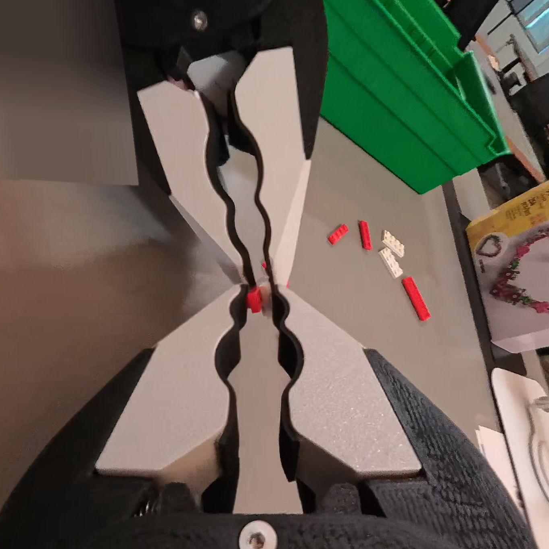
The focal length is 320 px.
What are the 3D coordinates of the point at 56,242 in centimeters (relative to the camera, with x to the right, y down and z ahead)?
(-10.9, -1.5, 16.1)

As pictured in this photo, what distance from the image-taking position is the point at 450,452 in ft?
0.211

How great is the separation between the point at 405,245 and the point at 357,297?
0.446ft

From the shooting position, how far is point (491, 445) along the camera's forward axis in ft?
1.071

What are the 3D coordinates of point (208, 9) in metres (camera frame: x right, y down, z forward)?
(-0.025, -0.095, 0.132)

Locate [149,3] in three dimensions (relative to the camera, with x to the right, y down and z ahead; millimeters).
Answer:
(-47, -98, 132)

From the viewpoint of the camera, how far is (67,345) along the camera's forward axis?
143 mm

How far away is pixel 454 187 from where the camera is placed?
0.587 metres

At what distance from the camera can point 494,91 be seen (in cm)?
216.8

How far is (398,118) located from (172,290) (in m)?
0.322

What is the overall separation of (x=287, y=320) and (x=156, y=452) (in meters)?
0.059

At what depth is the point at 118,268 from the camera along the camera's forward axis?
0.571 ft

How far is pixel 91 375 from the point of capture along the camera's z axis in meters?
0.143

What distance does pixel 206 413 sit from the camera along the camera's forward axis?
7.1 cm

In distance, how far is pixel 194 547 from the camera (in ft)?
0.143
